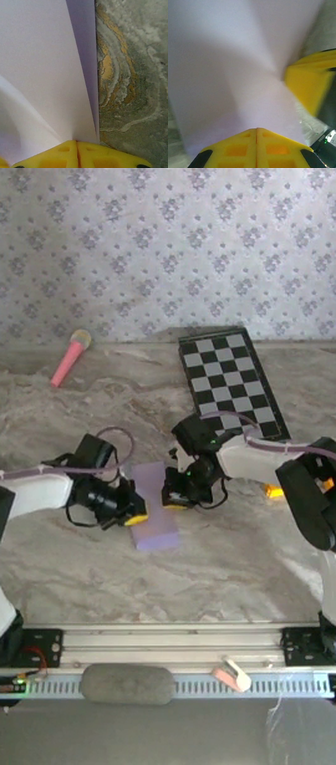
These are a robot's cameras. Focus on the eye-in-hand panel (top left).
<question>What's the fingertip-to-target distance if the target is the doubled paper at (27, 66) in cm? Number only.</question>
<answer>5.2</answer>
